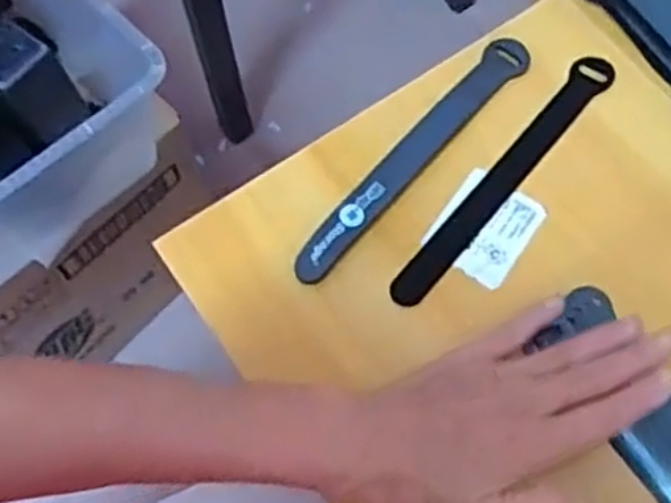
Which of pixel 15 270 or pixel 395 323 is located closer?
pixel 395 323

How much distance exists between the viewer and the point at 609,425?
0.415 metres

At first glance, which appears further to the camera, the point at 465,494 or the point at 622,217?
the point at 622,217

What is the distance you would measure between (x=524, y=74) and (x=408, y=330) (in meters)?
0.175

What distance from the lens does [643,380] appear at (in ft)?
1.378

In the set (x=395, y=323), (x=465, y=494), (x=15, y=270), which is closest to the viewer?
(x=465, y=494)

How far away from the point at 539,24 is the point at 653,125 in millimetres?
96

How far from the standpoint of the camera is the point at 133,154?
2.321 feet

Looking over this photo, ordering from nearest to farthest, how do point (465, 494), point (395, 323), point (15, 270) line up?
point (465, 494) < point (395, 323) < point (15, 270)

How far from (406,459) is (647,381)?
0.125m

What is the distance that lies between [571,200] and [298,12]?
0.702 m

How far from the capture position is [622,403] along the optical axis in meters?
0.417

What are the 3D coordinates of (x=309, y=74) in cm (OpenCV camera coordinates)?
(-3.4, -23.0, 113.5)

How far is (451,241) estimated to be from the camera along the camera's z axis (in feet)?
1.603

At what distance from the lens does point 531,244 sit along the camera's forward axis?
487mm

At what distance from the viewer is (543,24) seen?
538 mm

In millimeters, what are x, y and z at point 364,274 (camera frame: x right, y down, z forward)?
(17, 12, 482)

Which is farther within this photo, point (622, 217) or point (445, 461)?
point (622, 217)

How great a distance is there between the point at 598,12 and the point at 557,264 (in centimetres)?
17.6

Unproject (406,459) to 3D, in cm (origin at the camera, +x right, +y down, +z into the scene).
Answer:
(3.2, 8.9, 39.1)

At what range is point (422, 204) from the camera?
19.37 inches

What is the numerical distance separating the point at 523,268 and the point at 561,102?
0.364ft

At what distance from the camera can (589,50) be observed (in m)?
0.529
